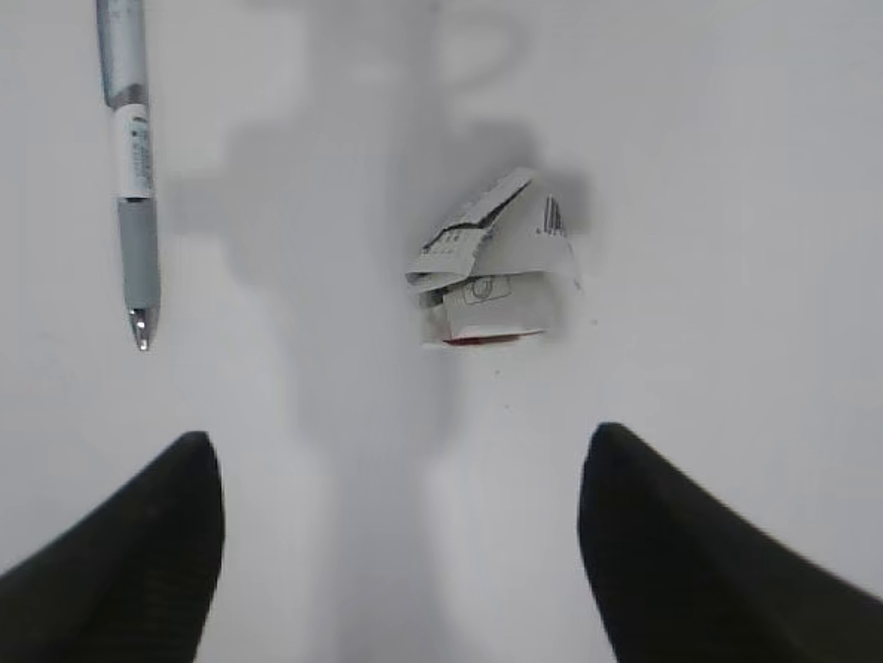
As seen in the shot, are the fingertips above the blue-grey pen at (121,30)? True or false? false
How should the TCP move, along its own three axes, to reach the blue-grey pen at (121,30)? left 9.3 centimeters, up 6.2 centimeters, forward 17.6 centimeters
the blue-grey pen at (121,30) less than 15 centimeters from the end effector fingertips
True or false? false
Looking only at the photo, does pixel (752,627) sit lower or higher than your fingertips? lower
